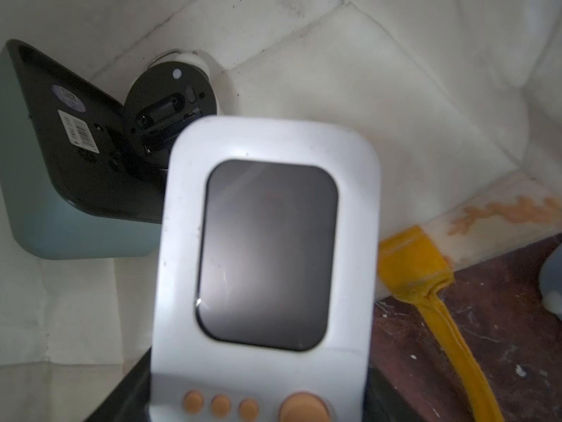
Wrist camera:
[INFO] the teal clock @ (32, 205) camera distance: 4.6 in
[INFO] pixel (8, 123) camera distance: 4.9 in
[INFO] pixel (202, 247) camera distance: 2.8 in
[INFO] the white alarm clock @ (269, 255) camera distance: 2.8 in
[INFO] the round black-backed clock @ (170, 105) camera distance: 7.0 in
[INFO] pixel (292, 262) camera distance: 2.8 in
